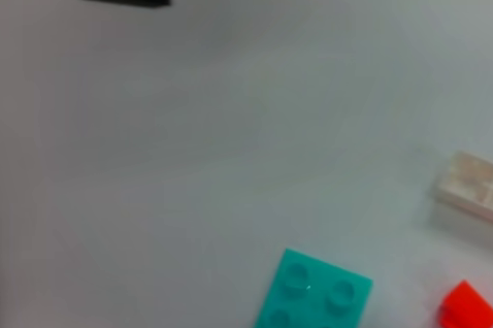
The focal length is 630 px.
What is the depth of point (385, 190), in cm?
21.6
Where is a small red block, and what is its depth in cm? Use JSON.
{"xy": [466, 316], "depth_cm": 18.9}
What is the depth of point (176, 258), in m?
0.216
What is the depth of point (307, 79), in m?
0.231
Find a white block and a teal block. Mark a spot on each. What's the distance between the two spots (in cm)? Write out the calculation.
White block: at (480, 187), depth ≈ 20.3 cm
Teal block: at (308, 320), depth ≈ 19.7 cm
Difference in the image plane ≈ 6.9 cm
Depth difference = 20.3 - 19.7 = 0.6 cm
Distance = √(difference in the image plane² + depth difference²) = √(6.9² + 0.6²) = 6.9 cm
